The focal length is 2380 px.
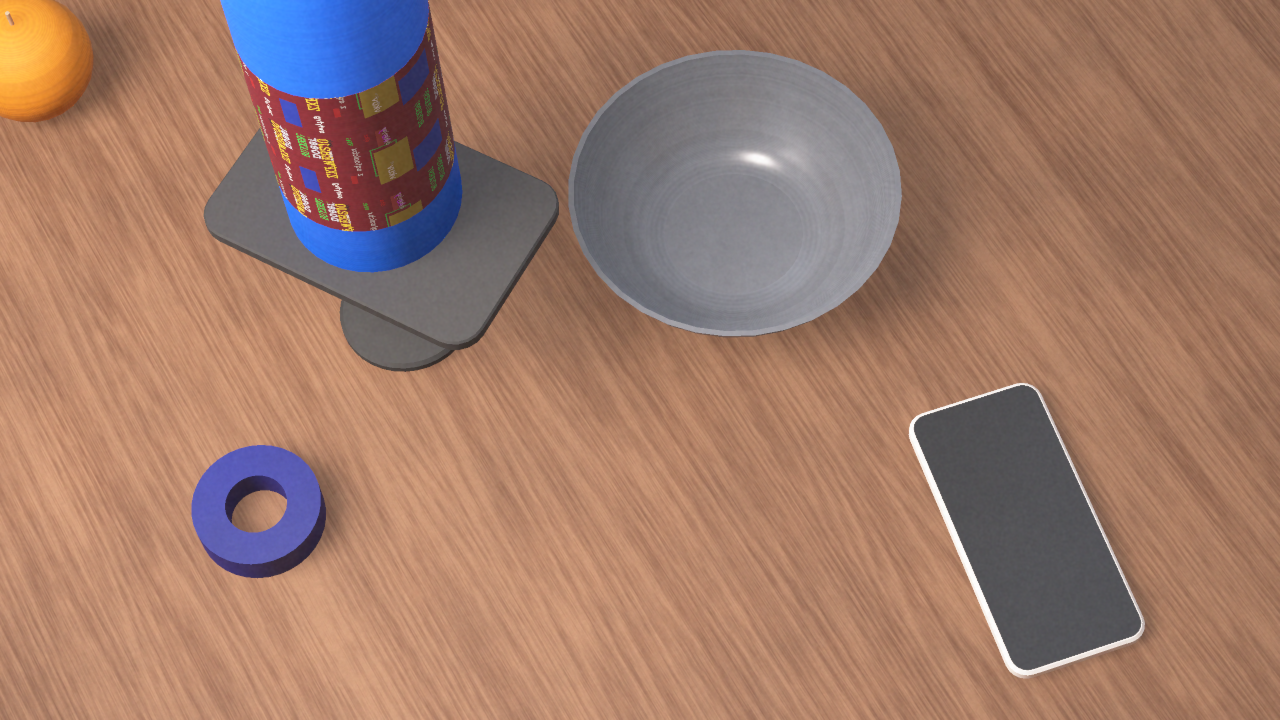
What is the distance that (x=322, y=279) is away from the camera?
1.170 m

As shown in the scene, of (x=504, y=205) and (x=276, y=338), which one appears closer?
(x=504, y=205)

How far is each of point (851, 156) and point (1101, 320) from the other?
16.1 centimetres

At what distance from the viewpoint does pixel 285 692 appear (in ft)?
3.916

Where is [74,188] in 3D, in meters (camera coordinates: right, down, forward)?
(-0.317, -0.096, 1.332)

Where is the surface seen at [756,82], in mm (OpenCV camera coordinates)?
(64, -153, 1308)

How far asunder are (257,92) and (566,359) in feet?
0.922

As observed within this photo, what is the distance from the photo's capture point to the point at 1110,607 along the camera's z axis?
1192 millimetres

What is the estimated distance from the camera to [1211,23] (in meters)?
1.360

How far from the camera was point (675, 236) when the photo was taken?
1.302 m

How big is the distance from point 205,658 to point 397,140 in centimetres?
30.0

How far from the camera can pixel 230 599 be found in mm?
1217

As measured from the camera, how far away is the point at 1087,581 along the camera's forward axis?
1199 mm

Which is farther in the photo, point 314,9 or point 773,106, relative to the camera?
point 773,106

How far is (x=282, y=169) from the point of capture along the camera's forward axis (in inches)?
43.77

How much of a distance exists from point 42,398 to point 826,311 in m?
0.421

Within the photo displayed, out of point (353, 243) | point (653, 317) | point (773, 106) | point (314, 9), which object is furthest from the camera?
point (773, 106)
